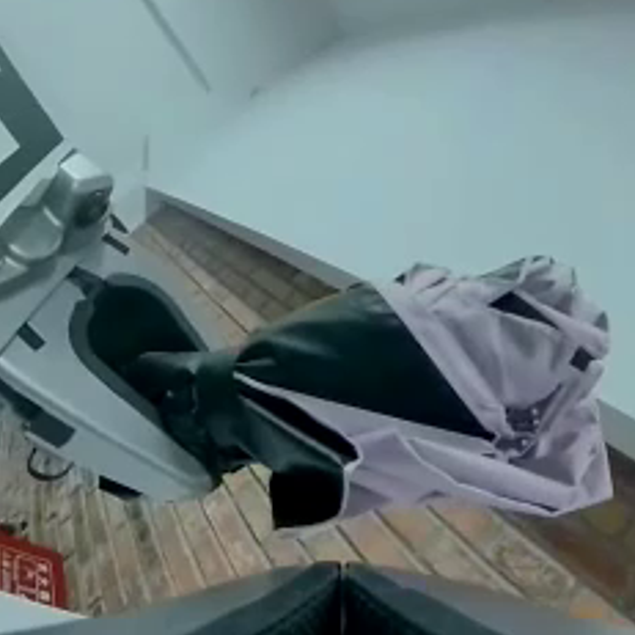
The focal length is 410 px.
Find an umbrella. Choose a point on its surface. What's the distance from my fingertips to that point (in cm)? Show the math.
Where the fingertips would meet: pixel (317, 551), depth: about 10.7 cm
Umbrella: pixel (427, 386), depth: about 13.2 cm
Ahead = object depth - fingertip depth = 13.2 - 10.7 = 2.5 cm
Right of the fingertips: about 3.4 cm
Down from the fingertips: about -4.3 cm
Total distance = sqrt(ahead^2 + right^2 + down^2) = sqrt(2.5^2 + 3.4^2 + (-4.3)^2) = 6.0 cm
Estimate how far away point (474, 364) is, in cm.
13.2
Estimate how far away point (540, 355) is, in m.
0.129
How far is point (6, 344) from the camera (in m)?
0.117
